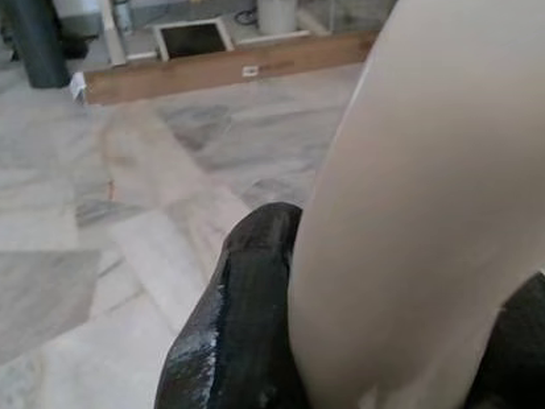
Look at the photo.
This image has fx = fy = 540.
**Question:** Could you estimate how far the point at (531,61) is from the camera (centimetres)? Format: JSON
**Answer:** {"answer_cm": 6.5}

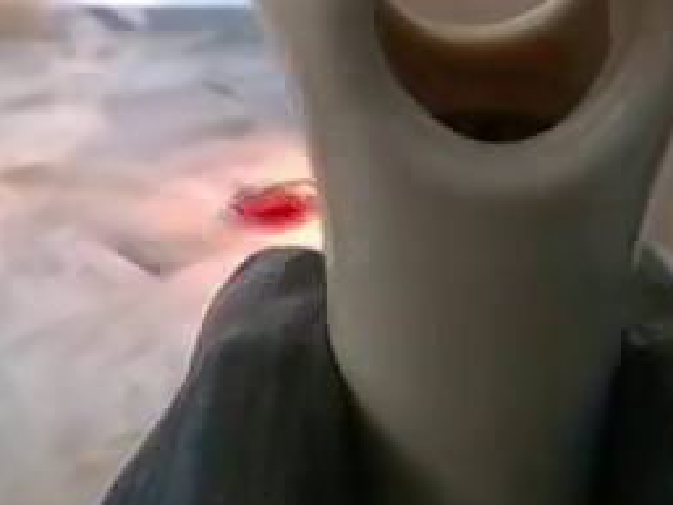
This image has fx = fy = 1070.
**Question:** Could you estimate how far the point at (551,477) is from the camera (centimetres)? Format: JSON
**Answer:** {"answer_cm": 7.6}

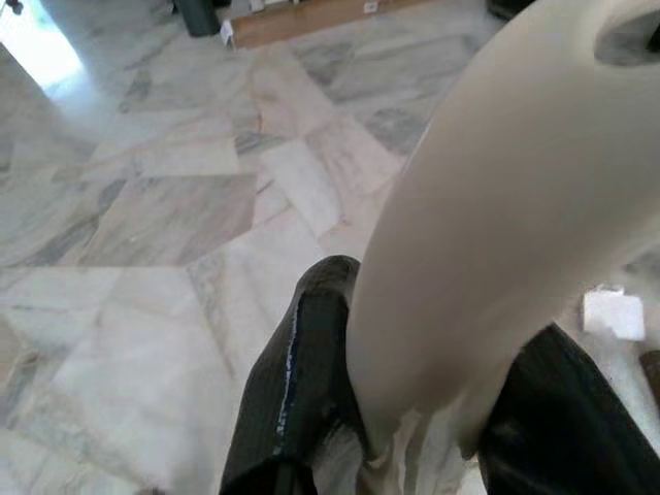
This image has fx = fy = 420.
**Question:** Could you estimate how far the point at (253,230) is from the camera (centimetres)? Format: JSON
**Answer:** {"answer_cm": 102.5}

